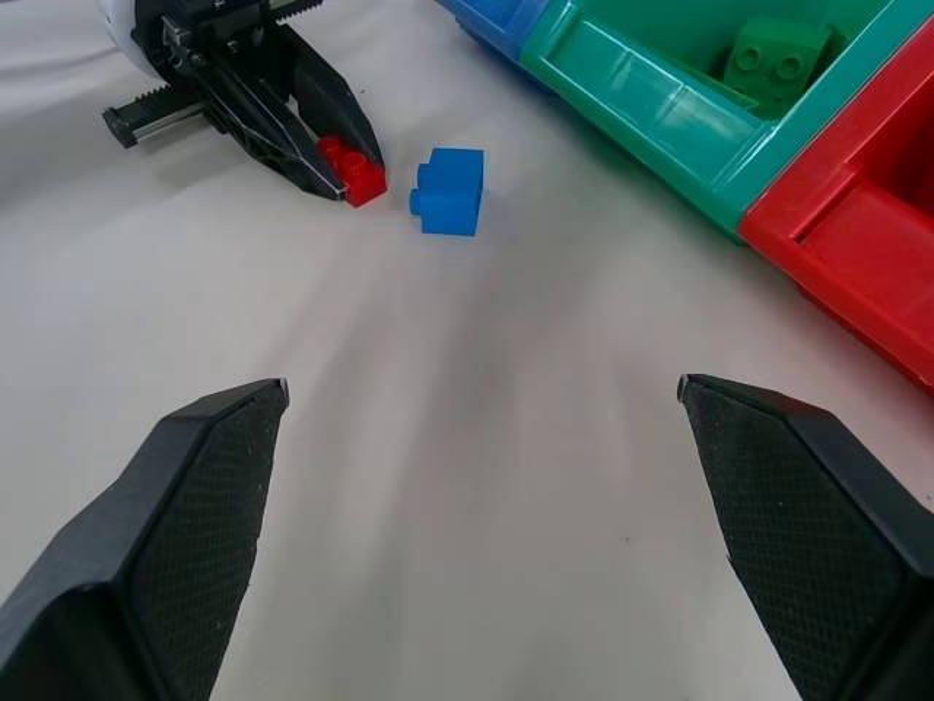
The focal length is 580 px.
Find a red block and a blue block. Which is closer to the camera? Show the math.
Red block: pixel (365, 178), depth ≈ 22.1 cm
Blue block: pixel (445, 197), depth ≈ 20.1 cm
Compare the depths: 20.1 < 22.1
Closer: blue block
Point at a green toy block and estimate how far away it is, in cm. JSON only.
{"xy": [777, 54], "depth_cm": 23.3}
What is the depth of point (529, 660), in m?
0.121
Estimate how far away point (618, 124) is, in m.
0.200
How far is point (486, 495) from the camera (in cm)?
14.7
